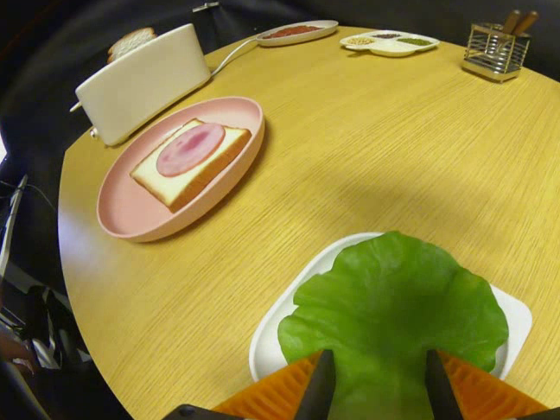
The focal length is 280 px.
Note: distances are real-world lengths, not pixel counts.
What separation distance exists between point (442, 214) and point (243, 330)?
176 mm

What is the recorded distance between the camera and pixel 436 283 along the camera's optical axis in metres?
0.131

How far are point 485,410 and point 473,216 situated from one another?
165 millimetres

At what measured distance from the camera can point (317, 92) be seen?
0.358 meters

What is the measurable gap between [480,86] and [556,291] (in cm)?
33.0

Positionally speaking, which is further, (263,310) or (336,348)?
(263,310)

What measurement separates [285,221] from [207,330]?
0.114m

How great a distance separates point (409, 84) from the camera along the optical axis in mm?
322

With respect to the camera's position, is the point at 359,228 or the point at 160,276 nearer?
the point at 359,228

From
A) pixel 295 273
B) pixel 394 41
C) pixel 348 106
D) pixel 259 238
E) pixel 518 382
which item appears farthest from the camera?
pixel 394 41

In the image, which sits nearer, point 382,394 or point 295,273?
point 382,394

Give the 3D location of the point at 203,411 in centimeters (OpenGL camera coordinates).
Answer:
(-3.7, -7.5, -7.3)

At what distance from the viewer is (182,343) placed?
0.188 meters

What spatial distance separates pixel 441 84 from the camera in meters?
0.308

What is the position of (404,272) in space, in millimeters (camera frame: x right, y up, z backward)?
(67, -39, -140)

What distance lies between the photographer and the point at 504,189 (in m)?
0.180

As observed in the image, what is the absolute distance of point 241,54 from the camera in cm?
60.9

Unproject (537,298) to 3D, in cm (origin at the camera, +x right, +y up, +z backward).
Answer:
(16.5, -6.5, -11.9)

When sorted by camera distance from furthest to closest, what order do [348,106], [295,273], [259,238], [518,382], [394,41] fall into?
[394,41], [348,106], [259,238], [295,273], [518,382]

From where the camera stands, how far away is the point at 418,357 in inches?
4.43

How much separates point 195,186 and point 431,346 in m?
0.231

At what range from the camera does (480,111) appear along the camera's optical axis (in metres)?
0.251

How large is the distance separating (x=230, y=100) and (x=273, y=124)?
6.7 cm
